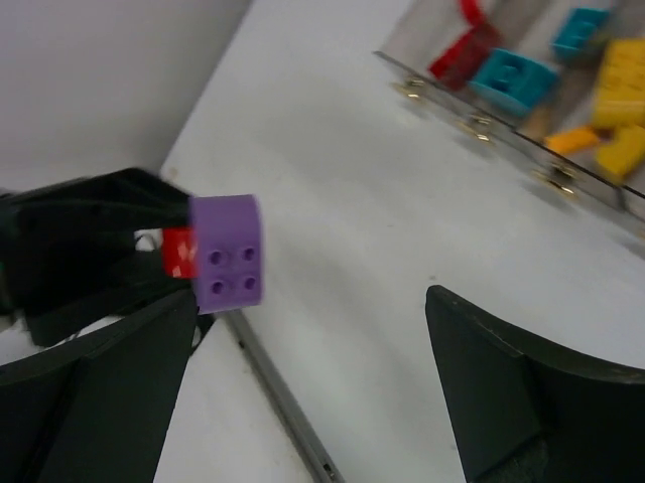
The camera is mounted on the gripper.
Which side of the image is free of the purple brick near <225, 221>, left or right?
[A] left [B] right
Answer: B
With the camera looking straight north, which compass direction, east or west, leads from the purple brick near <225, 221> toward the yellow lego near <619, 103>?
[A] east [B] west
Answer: A
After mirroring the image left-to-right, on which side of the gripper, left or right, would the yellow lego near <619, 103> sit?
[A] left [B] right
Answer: A
